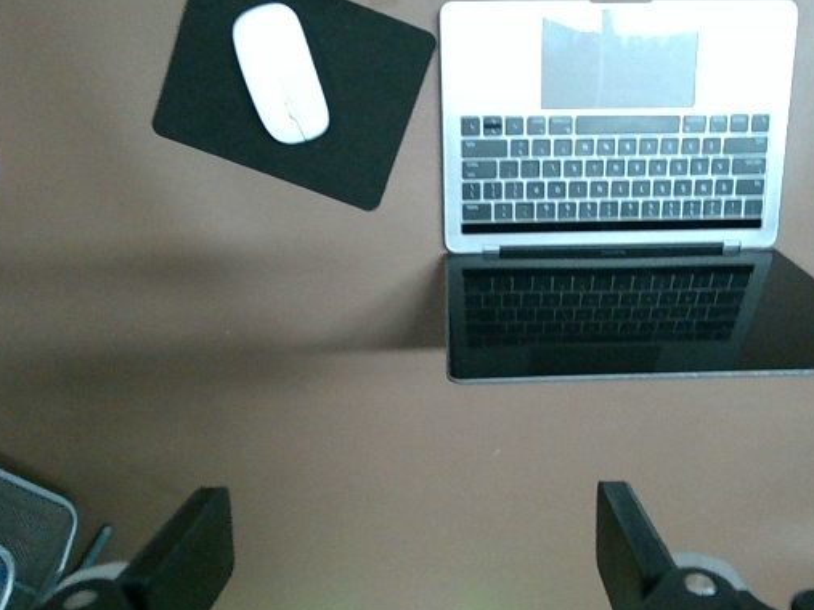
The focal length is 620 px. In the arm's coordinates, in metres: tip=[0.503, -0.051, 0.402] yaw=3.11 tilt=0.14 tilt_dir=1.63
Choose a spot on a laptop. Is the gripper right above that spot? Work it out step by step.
Laptop: at (614, 129)
Going straight down, the gripper lands at: (438, 233)
Error right in the picture ≈ 0.154 m
Error up in the picture ≈ 0.089 m
Picture right, in the arm's axes = (cos(yaw), sin(yaw)) = (cos(3.11), sin(3.11)) = (-1.000, 0.032)
Picture up, in the arm's axes = (-sin(yaw), cos(yaw)) = (-0.032, -1.000)
Move = error right × picture right + error up × picture up = 0.154 × (-1.000, 0.032) + 0.089 × (-0.032, -1.000) = (-0.157, -0.084) m
Goal = tip + move = (0.503, -0.051) + (-0.157, -0.084) = (0.346, -0.135) m
Distance to move = √((-0.157)² + (-0.084)²) = 0.178 m
Lined up (within 0.02 m)? 0.178 ≥ 0.02, so no
